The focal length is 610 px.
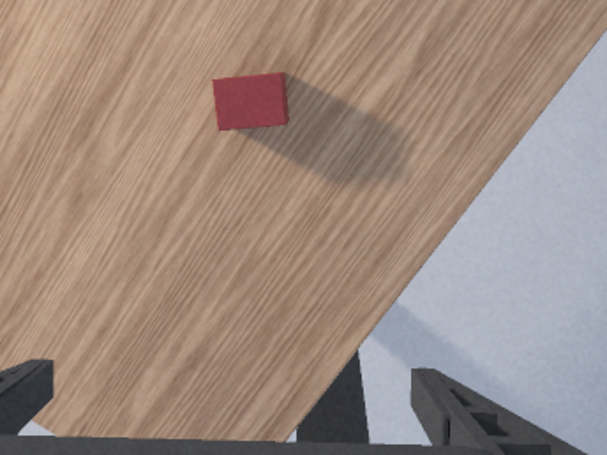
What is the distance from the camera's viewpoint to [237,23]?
44.5cm

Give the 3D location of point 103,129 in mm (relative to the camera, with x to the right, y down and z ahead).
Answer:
(-157, -77, 469)

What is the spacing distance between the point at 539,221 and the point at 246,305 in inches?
38.69

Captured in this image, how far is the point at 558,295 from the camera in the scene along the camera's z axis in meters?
1.36

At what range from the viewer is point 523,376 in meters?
1.41

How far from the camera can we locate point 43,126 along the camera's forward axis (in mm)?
469

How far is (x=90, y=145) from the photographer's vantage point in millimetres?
472

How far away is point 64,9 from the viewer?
1.463ft

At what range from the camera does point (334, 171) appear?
0.47 m

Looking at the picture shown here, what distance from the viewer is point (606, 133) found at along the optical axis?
4.153 ft

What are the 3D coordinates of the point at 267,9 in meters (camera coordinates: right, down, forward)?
(-0.027, -0.160, 0.442)
